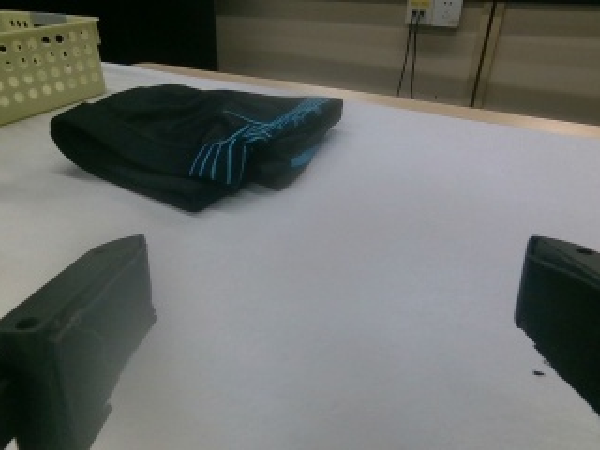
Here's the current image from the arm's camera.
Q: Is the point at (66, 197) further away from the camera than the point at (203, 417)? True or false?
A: True.
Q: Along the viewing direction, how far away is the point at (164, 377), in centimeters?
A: 16.4 centimeters.
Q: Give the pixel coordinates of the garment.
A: (192, 141)
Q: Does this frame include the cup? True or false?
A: False.
